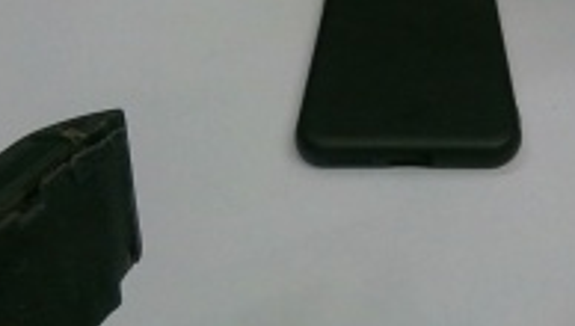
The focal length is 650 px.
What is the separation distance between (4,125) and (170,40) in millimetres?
75

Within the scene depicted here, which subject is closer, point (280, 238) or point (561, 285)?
point (561, 285)

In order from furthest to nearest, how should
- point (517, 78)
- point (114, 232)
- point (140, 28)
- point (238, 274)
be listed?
point (140, 28) → point (517, 78) → point (238, 274) → point (114, 232)

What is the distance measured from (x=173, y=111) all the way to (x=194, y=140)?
2.1cm

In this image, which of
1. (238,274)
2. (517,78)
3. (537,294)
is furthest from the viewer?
(517,78)

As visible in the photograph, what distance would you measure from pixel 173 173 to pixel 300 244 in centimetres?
5.7

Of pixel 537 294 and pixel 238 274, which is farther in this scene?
pixel 238 274

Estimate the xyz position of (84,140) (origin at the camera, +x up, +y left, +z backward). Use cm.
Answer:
(0.3, 2.5, -8.6)

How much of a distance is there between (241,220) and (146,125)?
0.211ft

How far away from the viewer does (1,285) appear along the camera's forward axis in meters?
0.072

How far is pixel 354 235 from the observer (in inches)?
7.84

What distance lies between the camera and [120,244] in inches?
3.59

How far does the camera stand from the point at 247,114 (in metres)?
0.249

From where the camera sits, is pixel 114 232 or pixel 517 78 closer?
pixel 114 232

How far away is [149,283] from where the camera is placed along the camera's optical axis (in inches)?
7.81

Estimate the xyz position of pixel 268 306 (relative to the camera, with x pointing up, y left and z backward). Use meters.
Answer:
(-0.040, 0.004, -0.185)

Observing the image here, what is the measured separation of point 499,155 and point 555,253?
4.0 centimetres

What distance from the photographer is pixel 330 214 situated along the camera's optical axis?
20.7cm

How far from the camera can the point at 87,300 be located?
85 millimetres

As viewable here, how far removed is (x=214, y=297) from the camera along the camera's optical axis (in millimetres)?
191

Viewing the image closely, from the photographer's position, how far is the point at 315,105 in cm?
23.2

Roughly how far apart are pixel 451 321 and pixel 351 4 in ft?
0.508

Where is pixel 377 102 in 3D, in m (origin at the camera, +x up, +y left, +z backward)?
(0.022, -0.033, -0.228)
